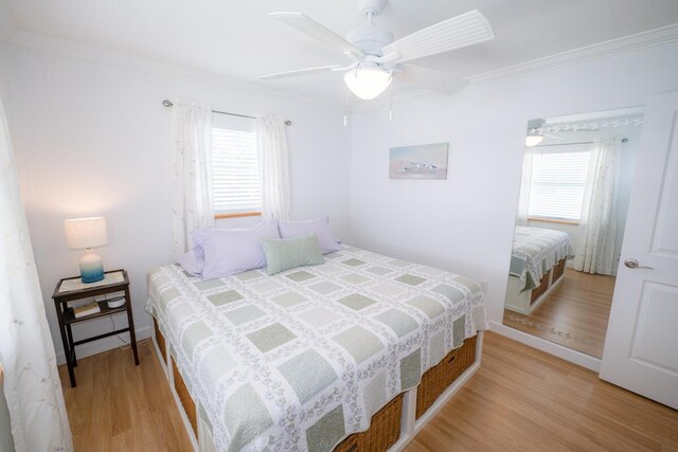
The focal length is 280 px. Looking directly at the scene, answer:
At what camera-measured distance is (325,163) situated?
12.0 ft

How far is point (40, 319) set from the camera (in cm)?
134

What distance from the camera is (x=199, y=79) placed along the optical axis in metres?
2.57

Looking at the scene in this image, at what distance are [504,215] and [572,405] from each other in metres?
1.48

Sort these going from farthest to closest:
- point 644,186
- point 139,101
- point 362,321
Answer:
1. point 139,101
2. point 644,186
3. point 362,321

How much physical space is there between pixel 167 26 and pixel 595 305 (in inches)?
151

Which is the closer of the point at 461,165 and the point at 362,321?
the point at 362,321

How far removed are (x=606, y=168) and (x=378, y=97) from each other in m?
2.26

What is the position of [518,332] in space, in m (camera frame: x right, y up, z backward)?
(1.68, -1.00, -2.58)

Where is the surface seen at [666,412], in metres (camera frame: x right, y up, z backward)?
(2.13, -1.21, -1.79)

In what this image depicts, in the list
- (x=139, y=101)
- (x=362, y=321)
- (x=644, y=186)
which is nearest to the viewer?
(x=362, y=321)

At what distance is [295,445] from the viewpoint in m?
1.01

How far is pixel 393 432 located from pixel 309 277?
1.13m

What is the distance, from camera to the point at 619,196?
6.68ft

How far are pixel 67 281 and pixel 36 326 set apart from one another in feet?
3.54

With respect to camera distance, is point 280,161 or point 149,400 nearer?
point 149,400

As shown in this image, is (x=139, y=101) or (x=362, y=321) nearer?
(x=362, y=321)

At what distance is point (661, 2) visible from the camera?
4.89ft

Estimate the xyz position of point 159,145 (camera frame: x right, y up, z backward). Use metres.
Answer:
(-1.59, 0.71, -2.44)

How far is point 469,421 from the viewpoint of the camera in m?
1.73

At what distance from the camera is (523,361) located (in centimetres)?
229

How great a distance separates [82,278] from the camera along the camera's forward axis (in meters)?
2.05

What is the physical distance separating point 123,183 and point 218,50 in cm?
135
